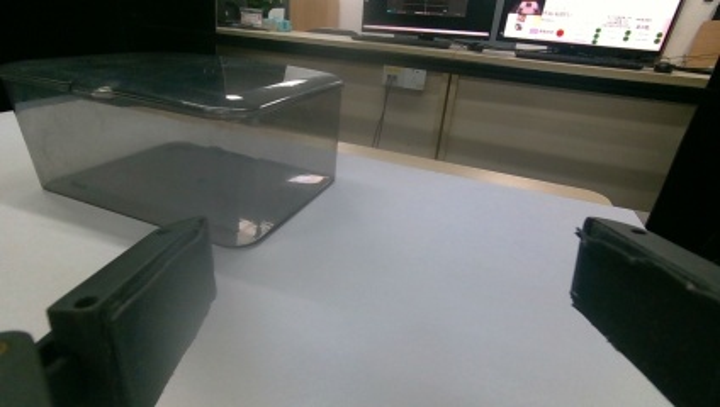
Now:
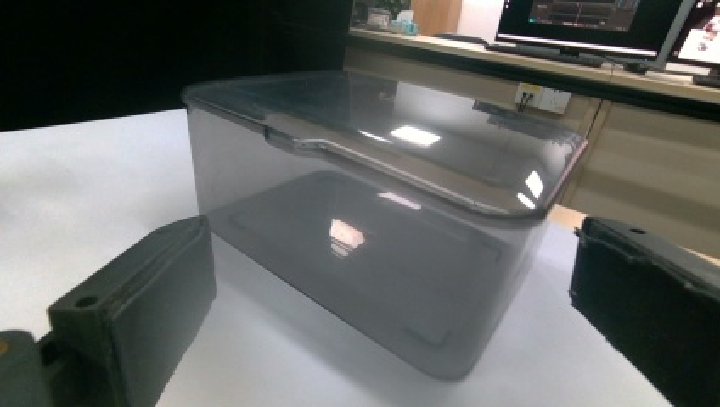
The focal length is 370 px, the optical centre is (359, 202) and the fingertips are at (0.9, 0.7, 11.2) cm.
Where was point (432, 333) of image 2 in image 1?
[228, 223]
